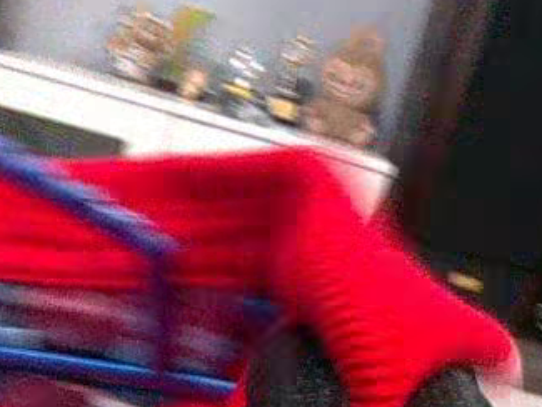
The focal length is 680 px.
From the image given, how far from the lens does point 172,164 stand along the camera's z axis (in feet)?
0.424

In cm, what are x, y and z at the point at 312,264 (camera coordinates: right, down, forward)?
(0.5, 0.7, 8.0)

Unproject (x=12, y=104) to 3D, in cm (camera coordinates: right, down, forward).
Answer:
(-41.4, -15.6, 111.8)

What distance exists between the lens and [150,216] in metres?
0.135

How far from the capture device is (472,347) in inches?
2.95

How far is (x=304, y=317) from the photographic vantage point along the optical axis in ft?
0.248

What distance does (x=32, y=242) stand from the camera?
0.492 ft

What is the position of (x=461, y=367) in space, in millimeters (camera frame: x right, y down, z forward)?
(21, 18, 73)

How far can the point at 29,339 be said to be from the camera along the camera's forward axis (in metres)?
0.158

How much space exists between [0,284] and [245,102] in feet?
3.279

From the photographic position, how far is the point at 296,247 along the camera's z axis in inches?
3.37

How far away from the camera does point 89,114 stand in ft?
3.647

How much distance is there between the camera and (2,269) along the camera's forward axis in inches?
6.06
